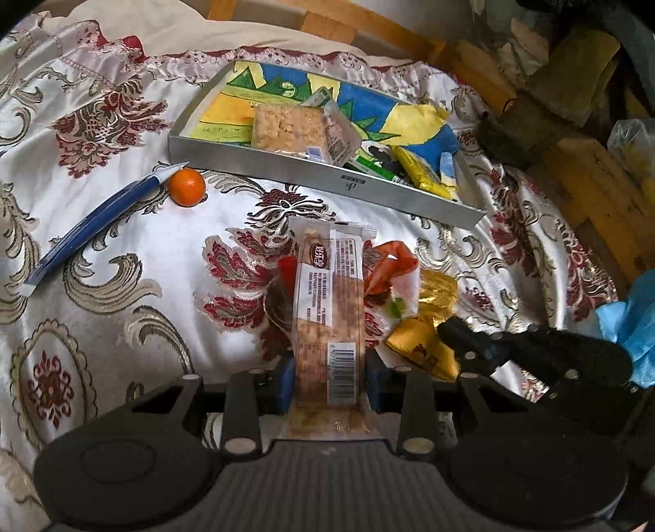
the surface at [521, 387] camera depth (m)	0.24
the surface at [240, 427] ↔ the surface at [345, 345] distance (m)	0.08
closer one (the surface at [240, 427], the surface at [345, 345])	surface at [240, 427]
real distance the surface at [559, 402] to the surface at [355, 404] (m)	0.11
extra camera distance the surface at [148, 84] compared to the surface at [559, 402] (m)	0.16
farther from lens, the surface at [355, 404] or the surface at [147, 111]	surface at [147, 111]
